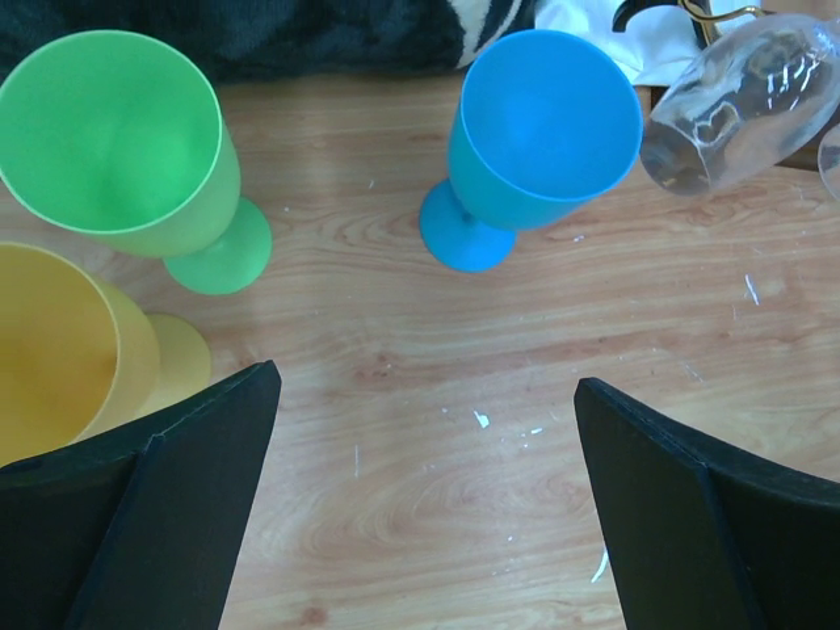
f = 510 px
Operator: Which direction, as seen by the camera, would carry the blue goblet located at (546,130) toward the green cup located at (118,151) rather than away from it: left or right?
Robot: left
Operator: Seen from the camera, in which direction would pushing the green cup located at (118,151) sideways first bring it nearer to the blue goblet located at (546,130): left or right?
Robot: right
